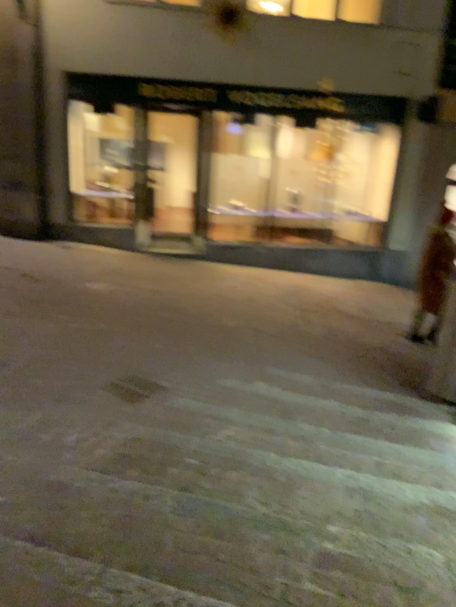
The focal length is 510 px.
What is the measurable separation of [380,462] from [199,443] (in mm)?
1089

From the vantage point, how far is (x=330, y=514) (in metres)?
2.38

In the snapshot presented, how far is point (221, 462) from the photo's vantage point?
9.28 feet

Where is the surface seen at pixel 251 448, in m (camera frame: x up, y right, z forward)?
(-0.91, 0.15, 3.06)

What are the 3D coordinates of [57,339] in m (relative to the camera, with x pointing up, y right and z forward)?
(-0.38, -1.51, 4.54)

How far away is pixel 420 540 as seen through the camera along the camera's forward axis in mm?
2230

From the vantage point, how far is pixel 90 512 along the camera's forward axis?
7.34 feet

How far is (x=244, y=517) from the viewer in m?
2.30

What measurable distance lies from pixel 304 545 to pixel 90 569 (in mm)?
863

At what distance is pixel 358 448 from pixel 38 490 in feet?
6.32

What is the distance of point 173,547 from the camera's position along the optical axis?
2047mm

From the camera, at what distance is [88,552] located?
6.43 ft

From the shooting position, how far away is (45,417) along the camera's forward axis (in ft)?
10.4

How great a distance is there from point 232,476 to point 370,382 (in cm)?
262

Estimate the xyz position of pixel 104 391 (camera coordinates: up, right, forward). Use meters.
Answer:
(-0.69, -0.89, 3.71)

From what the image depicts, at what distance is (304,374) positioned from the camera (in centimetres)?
481

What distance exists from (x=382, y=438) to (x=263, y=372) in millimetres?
1445
